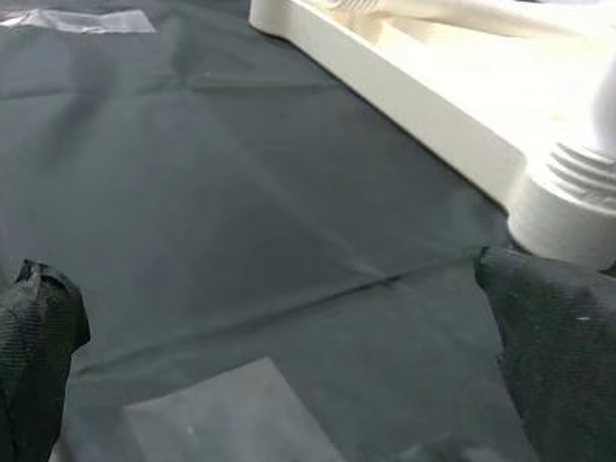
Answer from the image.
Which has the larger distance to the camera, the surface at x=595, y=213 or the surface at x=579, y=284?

surface at x=595, y=213

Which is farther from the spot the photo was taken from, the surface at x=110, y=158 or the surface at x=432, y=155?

surface at x=432, y=155

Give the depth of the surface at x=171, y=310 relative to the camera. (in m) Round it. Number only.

0.22

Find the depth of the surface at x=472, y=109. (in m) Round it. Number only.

0.37

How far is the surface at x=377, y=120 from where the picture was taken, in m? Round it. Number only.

0.41

